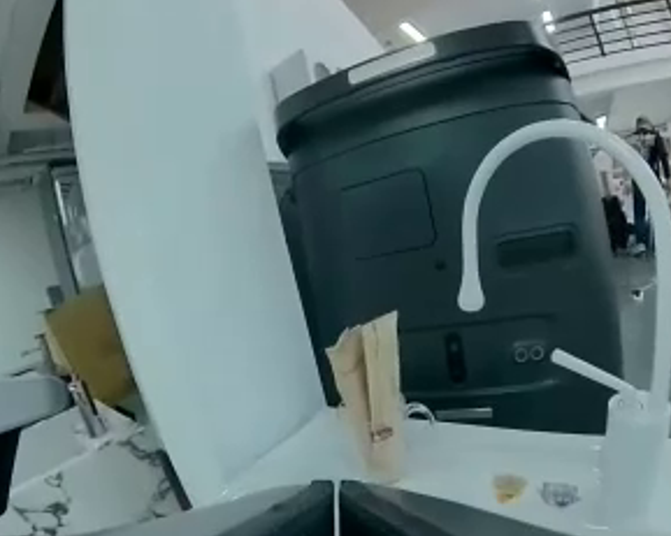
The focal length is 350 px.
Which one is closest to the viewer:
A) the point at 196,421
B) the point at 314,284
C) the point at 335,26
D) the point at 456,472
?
the point at 456,472

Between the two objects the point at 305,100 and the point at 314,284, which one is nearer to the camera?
the point at 305,100

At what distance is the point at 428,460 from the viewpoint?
38.5cm

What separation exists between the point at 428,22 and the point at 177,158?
5.87 metres

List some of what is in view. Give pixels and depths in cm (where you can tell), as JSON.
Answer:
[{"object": "faucet handle", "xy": [590, 374], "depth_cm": 24.5}, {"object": "arched white faucet", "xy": [665, 272]}, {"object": "brown paper packet", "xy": [374, 388], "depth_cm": 34.1}, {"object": "big dark bin", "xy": [435, 237], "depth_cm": 53.1}]

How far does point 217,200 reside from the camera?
517mm

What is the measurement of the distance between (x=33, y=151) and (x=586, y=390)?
12.783 ft

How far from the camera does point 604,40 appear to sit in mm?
3676

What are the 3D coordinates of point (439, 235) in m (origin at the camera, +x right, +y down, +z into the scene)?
(0.159, -0.051, 0.527)

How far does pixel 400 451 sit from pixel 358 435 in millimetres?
58

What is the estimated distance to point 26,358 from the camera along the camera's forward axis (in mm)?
2537

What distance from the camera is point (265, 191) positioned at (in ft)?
1.91

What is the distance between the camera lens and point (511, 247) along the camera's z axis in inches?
19.17

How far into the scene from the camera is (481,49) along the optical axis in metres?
0.42

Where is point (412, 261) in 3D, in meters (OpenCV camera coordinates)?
(0.122, -0.012, 0.551)

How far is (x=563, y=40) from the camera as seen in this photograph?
3985 millimetres

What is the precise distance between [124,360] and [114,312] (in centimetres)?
93.7
